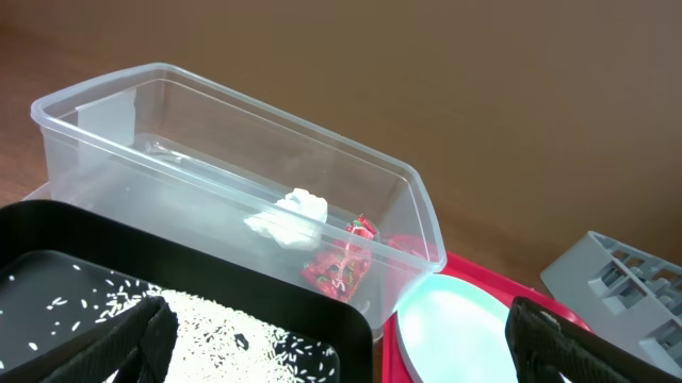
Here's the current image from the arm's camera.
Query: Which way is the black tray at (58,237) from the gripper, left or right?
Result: In the photo, the black tray is found to the left of the gripper.
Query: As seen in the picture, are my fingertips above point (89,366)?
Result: Yes.
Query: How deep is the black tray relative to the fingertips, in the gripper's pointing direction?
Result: Along the gripper's pointing direction, the black tray lies ahead of the fingertips by 14.2 centimeters.
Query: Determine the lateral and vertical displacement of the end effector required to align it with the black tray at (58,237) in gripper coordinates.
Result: In the end effector's frame, pointing the fingers straight at the black tray at (58,237) calls for a shift of 21.1 centimeters left and 7.0 centimeters down.
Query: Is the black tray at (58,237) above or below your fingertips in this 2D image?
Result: The black tray at (58,237) appears above the fingertips in the 2D image.
